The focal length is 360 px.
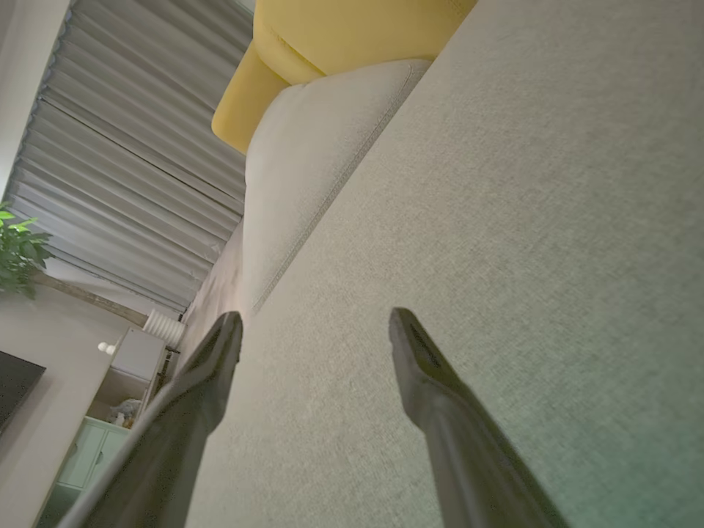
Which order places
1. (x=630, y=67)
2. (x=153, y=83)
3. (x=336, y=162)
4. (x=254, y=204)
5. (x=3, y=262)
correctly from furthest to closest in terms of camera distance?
(x=153, y=83)
(x=3, y=262)
(x=254, y=204)
(x=336, y=162)
(x=630, y=67)

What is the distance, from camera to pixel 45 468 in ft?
6.313

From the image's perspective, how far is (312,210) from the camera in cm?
62.8

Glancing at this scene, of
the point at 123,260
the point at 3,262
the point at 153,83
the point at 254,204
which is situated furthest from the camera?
the point at 123,260

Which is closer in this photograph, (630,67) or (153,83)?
(630,67)

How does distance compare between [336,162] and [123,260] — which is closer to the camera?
[336,162]

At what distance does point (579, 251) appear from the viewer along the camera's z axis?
16.1cm

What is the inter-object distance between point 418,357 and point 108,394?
3234mm

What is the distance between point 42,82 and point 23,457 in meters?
3.047

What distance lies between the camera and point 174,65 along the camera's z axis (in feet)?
10.434

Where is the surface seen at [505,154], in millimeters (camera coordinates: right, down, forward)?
(87, -62, 222)

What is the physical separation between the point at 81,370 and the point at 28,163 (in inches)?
82.59

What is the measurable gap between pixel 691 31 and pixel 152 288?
4437mm

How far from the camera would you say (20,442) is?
194.5 centimetres

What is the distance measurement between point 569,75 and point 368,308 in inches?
6.84

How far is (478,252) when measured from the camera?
0.200 meters

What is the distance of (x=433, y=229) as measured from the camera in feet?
0.781

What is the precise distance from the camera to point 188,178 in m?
3.561

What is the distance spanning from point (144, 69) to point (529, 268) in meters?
3.927

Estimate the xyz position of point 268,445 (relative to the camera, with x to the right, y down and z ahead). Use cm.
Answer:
(-6.4, 14.0, 26.3)

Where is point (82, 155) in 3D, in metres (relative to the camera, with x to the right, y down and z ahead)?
(-2.563, -1.044, 3.234)

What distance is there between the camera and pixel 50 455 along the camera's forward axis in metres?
2.007

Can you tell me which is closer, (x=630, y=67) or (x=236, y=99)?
(x=630, y=67)
